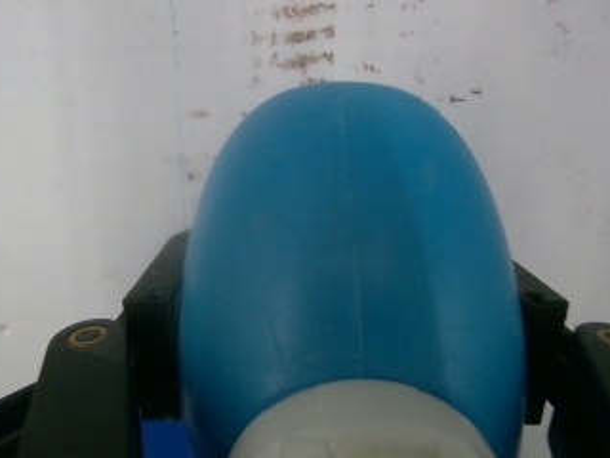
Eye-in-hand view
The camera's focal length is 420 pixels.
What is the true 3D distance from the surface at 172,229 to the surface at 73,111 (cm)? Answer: 7.7
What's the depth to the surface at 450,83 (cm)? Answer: 20.0
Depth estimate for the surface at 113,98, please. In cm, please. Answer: 20.0
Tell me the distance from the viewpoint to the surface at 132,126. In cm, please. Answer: 20.3
